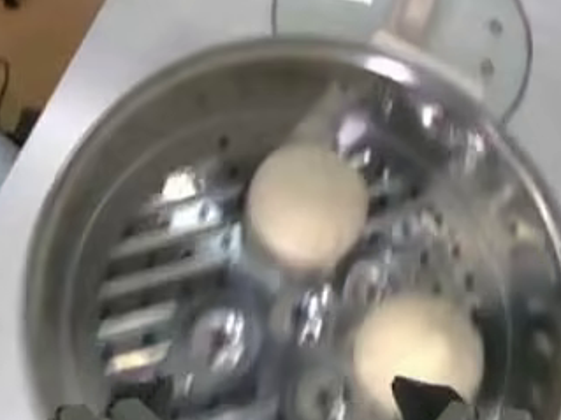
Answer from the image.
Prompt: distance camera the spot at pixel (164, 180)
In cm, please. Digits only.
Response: 37.9

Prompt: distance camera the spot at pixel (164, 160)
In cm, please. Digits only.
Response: 38.1

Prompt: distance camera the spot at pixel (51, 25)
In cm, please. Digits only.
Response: 141.7

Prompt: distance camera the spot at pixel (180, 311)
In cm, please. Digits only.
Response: 35.2

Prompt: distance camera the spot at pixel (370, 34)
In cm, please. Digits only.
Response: 61.7

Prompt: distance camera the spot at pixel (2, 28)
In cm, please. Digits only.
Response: 139.6

